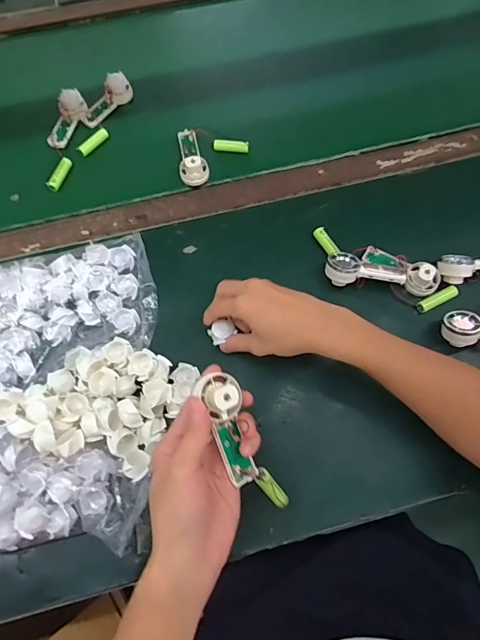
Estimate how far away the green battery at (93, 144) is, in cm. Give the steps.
Endpoints: (80, 153), (107, 131)
True size ≈ 5.1 cm
Apparent size = sqrt((107 - 80)^2 + (153 - 131)^2) = 35 px
Focal length ≈ 410 px
Depth = focal length * true size / apparent size = 410 * 5.1 / 35 = 59.7 cm
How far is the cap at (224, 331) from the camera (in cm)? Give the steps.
Endpoints: (210, 337), (233, 323)
True size ≈ 3.1 cm
Apparent size = sqrt((233 - 210)^2 + (337 - 323)^2) = 27 px
Depth = focal length * true size / apparent size = 410 * 3.1 / 27 = 47.1 cm
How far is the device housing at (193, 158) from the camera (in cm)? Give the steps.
Endpoints: (180, 131), (201, 186)
True size ≈ 8.3 cm
Apparent size = sqrt((201 - 180)^2 + (186 - 131)^2) = 59 px
Depth = focal length * true size / apparent size = 410 * 8.3 / 59 = 57.7 cm
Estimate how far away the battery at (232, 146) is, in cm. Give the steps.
Endpoints: (212, 144), (249, 148)
True size ≈ 5.3 cm
Apparent size = sqrt((249 - 212)^2 + (148 - 144)^2) = 37 px
Depth = focal length * true size / apparent size = 410 * 5.3 / 37 = 58.7 cm
